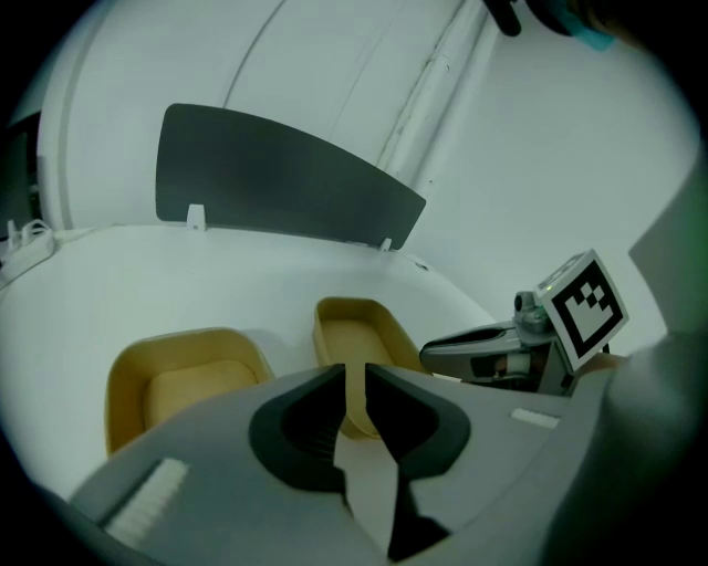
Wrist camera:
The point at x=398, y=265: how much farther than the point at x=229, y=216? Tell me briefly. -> It's 0.276 m farther away.
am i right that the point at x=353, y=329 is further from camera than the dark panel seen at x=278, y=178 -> No.
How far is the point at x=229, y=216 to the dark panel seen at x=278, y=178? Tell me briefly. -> I get 0.137 m.
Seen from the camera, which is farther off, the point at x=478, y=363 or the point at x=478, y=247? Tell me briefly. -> It's the point at x=478, y=247.
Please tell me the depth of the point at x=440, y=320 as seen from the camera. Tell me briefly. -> Its depth is about 0.383 m.
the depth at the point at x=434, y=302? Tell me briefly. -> That's 0.452 m.
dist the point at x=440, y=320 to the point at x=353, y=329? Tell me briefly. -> About 0.263 m apart.
